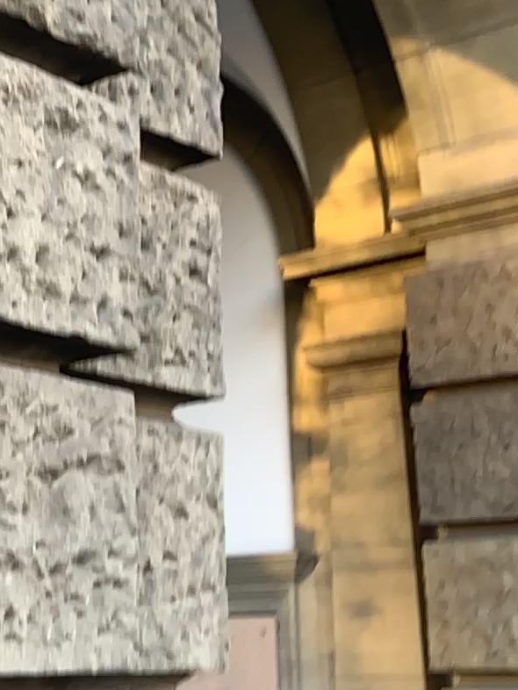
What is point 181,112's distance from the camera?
280 centimetres

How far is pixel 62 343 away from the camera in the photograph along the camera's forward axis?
2.23m

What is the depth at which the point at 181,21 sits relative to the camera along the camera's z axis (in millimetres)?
2867

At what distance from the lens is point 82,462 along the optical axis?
7.34 feet

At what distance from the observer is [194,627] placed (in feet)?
8.57

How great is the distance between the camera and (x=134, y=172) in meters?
2.50

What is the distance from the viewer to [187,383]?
8.90 feet

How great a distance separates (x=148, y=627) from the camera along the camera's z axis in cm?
237

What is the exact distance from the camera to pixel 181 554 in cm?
260
